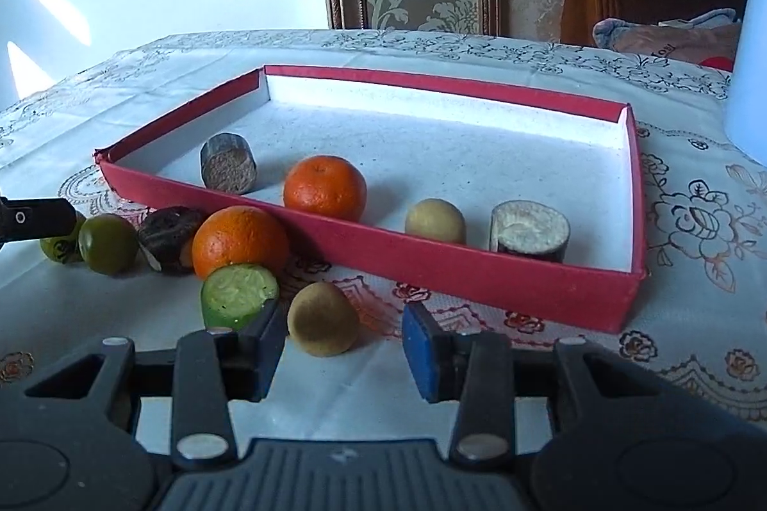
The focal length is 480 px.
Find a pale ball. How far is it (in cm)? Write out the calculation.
Pixel: (434, 222)
Endpoints: (405, 215), (465, 224)
Size in the image = √((465 − 405)² + (224 − 215)²) = 61 px
Actual size ≈ 2.8 cm
Depth = focal length × actual size ÷ size in the image = 480 × 2.8 ÷ 61 = 22.0 cm
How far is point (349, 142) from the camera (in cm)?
34.7
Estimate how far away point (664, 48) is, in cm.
83.4
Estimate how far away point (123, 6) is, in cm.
90.0
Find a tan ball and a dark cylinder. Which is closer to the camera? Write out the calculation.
Tan ball: at (322, 318), depth ≈ 17.6 cm
Dark cylinder: at (229, 171), depth ≈ 28.4 cm
Compare the depths: 17.6 < 28.4
Closer to the camera: tan ball
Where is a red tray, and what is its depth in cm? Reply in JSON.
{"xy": [420, 251], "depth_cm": 19.2}
